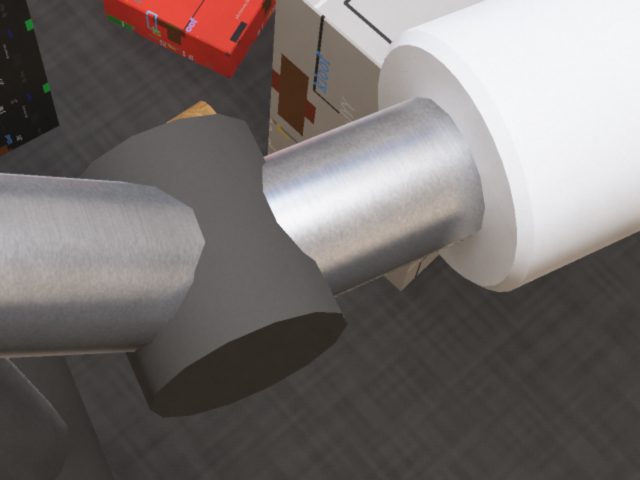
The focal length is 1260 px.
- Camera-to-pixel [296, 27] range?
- 50.4 centimetres.
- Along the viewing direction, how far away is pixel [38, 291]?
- 25.8 centimetres.
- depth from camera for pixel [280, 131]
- 59.2 centimetres.
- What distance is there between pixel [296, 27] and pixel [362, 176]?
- 20.9 centimetres.
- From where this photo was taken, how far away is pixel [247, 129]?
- 31.6 centimetres.
